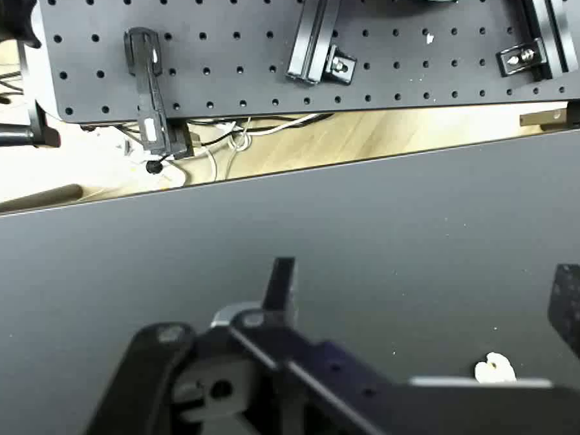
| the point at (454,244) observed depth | 504 millimeters |
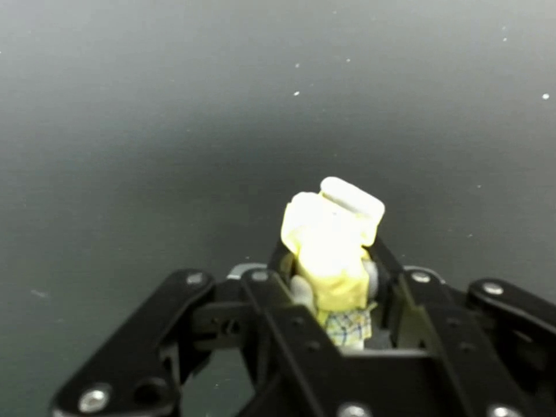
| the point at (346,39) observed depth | 207 millimeters |
